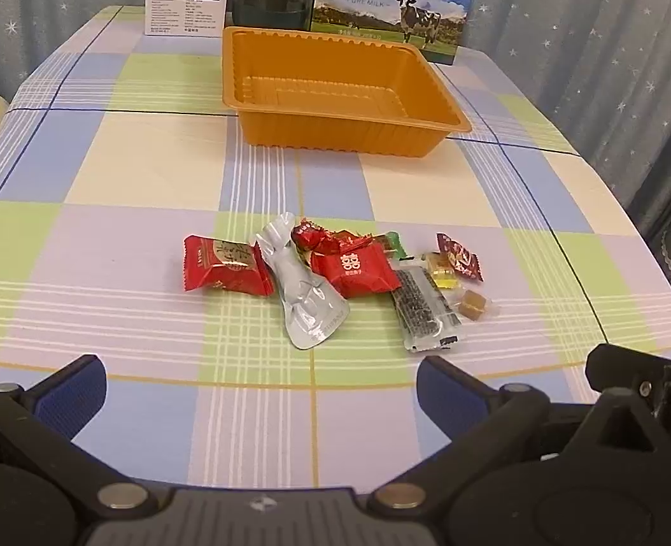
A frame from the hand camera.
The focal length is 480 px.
Q: Is the point at (541, 89) set back farther from the camera than the point at (505, 220)? Format: JSON
A: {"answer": true}
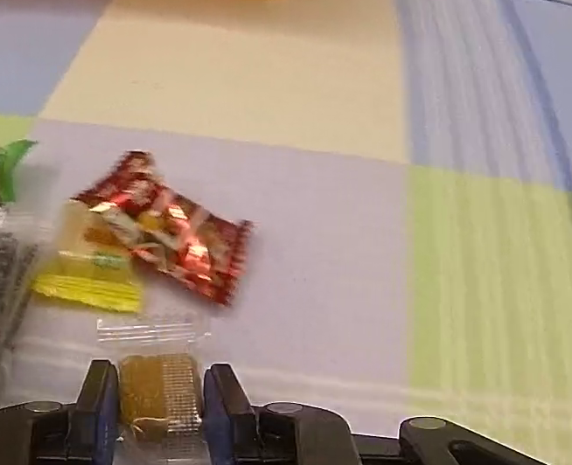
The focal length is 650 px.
Q: Is the point at (437, 134) set back farther from the camera than the point at (262, 21)? Format: JSON
A: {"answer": false}
